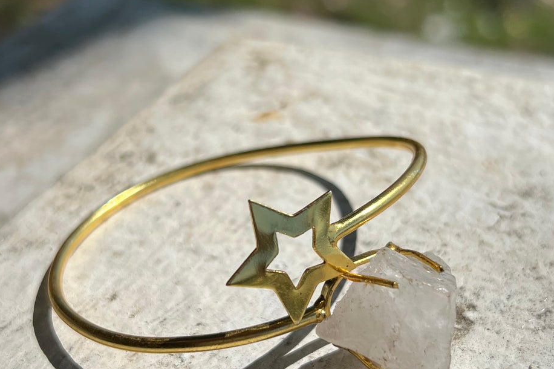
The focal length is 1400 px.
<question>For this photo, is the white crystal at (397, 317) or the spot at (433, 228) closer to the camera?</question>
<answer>white crystal at (397, 317)</answer>
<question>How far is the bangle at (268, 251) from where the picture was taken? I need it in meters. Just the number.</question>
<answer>0.222</answer>
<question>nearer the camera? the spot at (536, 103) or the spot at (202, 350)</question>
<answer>spot at (202, 350)</answer>
